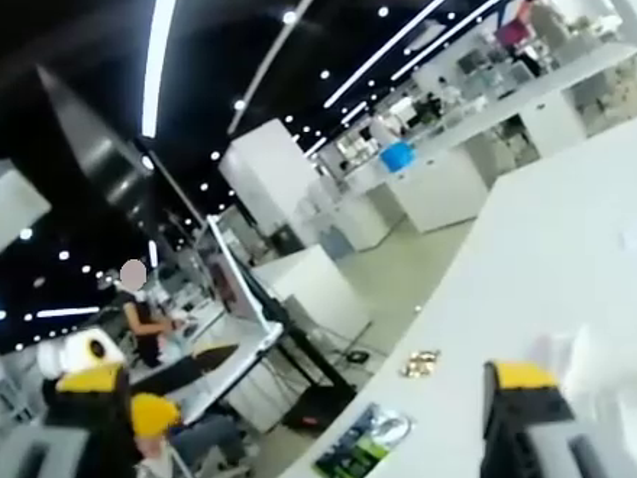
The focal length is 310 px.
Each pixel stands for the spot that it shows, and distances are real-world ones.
[INFO] the spot at 514,94 to the spot at 317,61 straight line: 2.75 m.
[INFO] the spot at 317,61 z-depth: 3.85 m.
[INFO] the spot at 388,175 depth estimate: 2.97 m.
[INFO] depth to the spot at 517,39: 2.84 m.
[INFO] the spot at 87,303 range from camera: 3.99 m.
